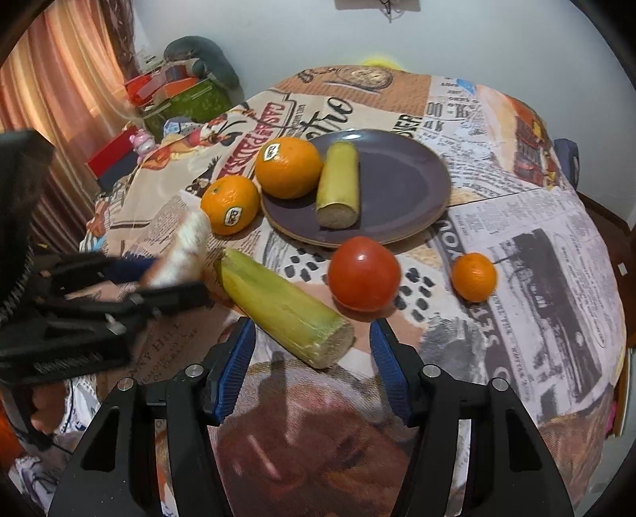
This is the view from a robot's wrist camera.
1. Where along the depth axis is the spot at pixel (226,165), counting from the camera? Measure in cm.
Approximately 30.7 cm.
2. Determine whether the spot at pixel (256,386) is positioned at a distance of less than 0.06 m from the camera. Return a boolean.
False
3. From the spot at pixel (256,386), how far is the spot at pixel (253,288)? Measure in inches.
Approximately 2.5 in.
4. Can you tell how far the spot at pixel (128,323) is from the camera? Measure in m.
Approximately 0.085 m.
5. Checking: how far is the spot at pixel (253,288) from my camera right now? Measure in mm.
Approximately 155 mm.
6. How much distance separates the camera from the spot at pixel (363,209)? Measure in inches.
Approximately 8.6 in.
